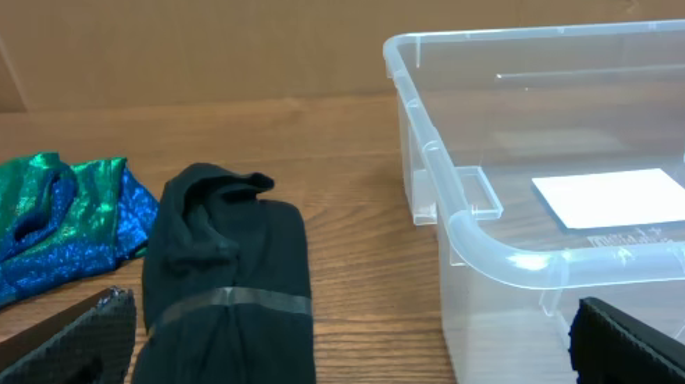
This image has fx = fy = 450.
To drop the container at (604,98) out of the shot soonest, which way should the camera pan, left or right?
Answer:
left
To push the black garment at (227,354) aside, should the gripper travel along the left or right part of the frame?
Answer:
left
